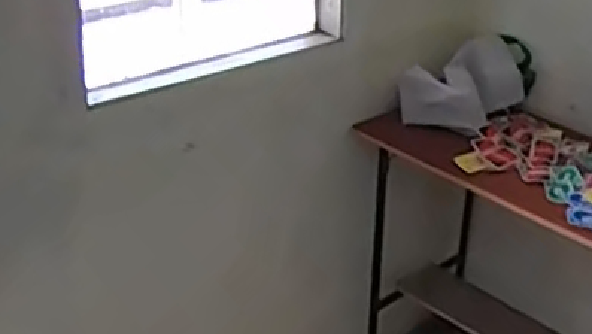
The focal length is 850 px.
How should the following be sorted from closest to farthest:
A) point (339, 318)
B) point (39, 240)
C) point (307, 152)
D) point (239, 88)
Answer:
point (39, 240), point (239, 88), point (307, 152), point (339, 318)

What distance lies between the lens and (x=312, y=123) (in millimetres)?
1820

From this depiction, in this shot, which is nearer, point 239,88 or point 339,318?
point 239,88

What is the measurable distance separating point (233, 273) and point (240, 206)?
0.165 m

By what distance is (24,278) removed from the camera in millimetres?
1494

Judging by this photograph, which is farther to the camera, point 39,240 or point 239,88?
point 239,88

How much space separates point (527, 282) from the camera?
218.6 cm

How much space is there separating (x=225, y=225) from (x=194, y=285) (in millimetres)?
136

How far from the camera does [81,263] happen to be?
156.4 centimetres

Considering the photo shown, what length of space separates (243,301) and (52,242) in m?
0.547

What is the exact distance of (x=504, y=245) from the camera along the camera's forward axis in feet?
7.179

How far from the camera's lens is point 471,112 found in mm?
1847

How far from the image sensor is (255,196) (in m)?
1.792

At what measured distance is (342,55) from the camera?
1829 millimetres

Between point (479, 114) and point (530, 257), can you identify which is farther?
point (530, 257)

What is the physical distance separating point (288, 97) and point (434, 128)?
351 mm

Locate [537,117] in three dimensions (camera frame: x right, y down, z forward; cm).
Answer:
(56.1, -11.5, 195.8)

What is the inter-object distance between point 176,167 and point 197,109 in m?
0.116

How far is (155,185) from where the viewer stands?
1.612m

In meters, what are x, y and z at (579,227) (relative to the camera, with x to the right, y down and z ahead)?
(0.524, 0.112, 1.571)

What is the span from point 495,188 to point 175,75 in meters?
0.696

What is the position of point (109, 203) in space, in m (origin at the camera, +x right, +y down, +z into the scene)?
(-0.328, 0.063, 1.533)

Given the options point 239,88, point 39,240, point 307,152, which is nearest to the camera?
point 39,240
